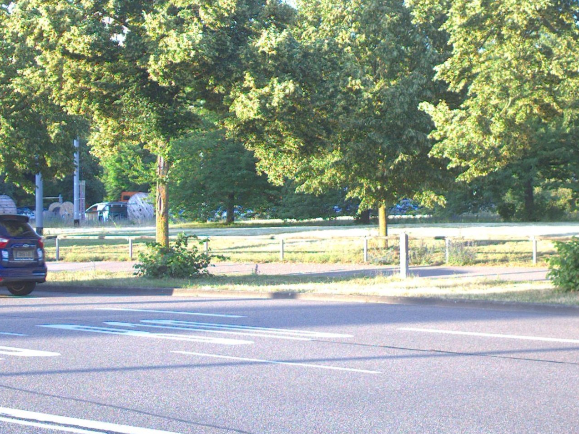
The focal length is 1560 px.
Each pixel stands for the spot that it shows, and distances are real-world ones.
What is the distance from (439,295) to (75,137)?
1999 cm

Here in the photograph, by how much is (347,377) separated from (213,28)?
1767cm

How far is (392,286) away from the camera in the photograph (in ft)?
99.2

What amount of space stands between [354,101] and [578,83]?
693cm

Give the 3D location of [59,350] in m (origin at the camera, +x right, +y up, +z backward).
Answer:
(-2.51, -1.45, -16.99)

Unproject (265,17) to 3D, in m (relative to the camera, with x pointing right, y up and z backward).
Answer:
(-0.50, 4.17, -32.71)

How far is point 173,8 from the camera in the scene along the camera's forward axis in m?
31.5

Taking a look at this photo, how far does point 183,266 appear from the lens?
32512 millimetres

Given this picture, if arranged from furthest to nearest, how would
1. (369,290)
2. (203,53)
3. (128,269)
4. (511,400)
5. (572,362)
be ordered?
1. (128,269)
2. (203,53)
3. (369,290)
4. (572,362)
5. (511,400)

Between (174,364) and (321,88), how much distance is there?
59.6ft

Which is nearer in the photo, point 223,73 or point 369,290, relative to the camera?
point 369,290

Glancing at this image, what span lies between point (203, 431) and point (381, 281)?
2038cm

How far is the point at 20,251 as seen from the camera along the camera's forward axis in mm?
27554

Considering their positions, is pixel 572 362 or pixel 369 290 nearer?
pixel 572 362

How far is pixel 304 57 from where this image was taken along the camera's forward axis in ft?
104

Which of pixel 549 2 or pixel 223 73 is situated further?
pixel 223 73

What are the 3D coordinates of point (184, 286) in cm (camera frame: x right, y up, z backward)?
(-201, -133, -2977)

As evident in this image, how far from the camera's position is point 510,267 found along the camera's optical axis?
34.7 meters

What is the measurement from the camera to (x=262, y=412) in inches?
468

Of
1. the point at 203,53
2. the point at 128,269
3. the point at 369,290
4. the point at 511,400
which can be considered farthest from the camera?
the point at 128,269

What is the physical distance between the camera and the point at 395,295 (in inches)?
1048

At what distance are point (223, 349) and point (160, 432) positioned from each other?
21.8 ft

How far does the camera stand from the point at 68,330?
1996 cm
